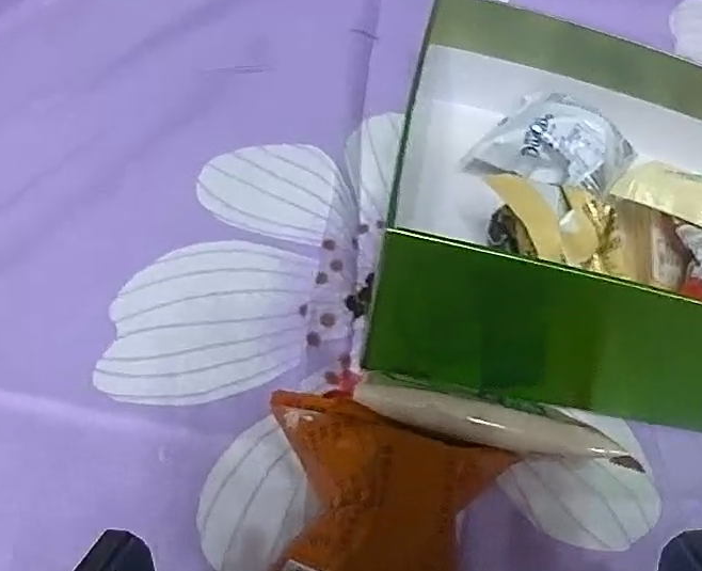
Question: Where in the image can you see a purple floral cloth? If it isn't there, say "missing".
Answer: [159, 136]

